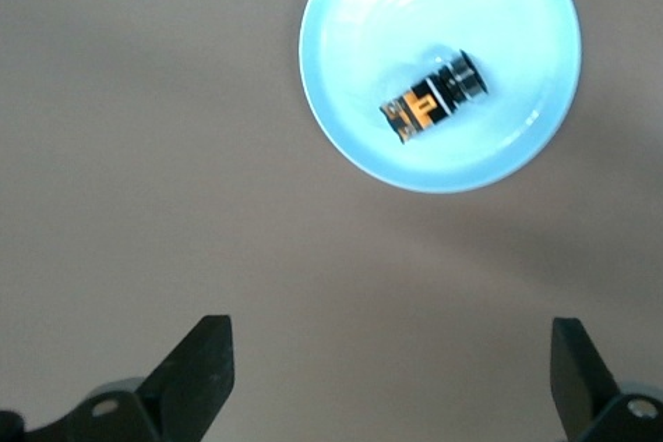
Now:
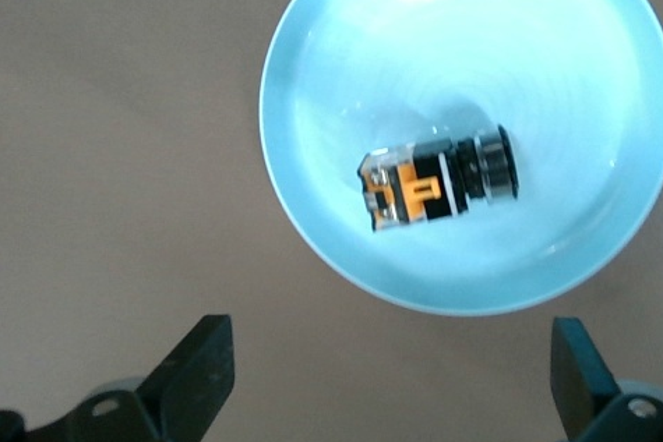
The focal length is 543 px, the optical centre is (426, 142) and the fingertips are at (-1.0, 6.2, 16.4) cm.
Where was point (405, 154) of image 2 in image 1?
[406, 88]
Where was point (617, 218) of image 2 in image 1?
[559, 92]
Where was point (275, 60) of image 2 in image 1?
[306, 50]
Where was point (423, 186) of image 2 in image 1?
[423, 103]
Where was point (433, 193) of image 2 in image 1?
[431, 105]
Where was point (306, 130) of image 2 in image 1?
[340, 100]
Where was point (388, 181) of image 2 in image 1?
[401, 108]
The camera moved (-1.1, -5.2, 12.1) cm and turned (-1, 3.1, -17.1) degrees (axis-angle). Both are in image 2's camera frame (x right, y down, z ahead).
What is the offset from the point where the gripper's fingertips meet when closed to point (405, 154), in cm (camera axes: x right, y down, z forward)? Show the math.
Same point in image 1: (406, 88)
Lens distortion: small
Without the rotation = (406, 88) rotated by (1, -3.1, 17.1) degrees = (395, 71)
Shift in y = 71 - 154 = -83 px
Pixels from centre = 71 - 142 = -71 px
Depth = (focal length * move down - pixels from centre * move ahead) / shift = (543 * (-5.2) - (-71) * 12.1) / (-83) = (-2823.6 - (-859.1)) / (-83) = -1964.5 / (-83) = 23.7 cm
Right of the camera = (x - centre x) * depth / focal length = (405 - 426) * 23.7 / 543 = -0.9 cm
Down from the camera = (y - centre y) * depth / focal length = (154 - 142) * 23.7 / 543 = 0.5 cm
From the fingertips = (right, down, depth) - fingertips = (-0.9, 0.5, 23.7) - (-1.0, 6.2, 16.4) = (0.1, -5.7, 7.3) cm
Would the fingertips close on that exact spot? no
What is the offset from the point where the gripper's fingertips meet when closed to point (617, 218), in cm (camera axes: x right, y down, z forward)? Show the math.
Same point in image 1: (559, 92)
Lens distortion: small
Without the rotation = (559, 92) rotated by (1, -3.1, 17.1) degrees = (539, 120)
Shift in y = 120 - 218 = -98 px
Pixels from centre = 120 - 142 = -22 px
Depth = (focal length * move down - pixels from centre * move ahead) / shift = (543 * (-5.2) - (-22) * 12.1) / (-98) = (-2823.6 - (-266.2)) / (-98) = -2557.4 / (-98) = 26.1 cm
Right of the camera = (x - centre x) * depth / focal length = (617 - 426) * 26.1 / 543 = 9.2 cm
Down from the camera = (y - centre y) * depth / focal length = (218 - 142) * 26.1 / 543 = 3.7 cm
From the fingertips = (right, down, depth) - fingertips = (9.2, 3.7, 26.1) - (-1.0, 6.2, 16.4) = (10.2, -2.5, 9.7) cm
Would the fingertips close on that exact spot? no
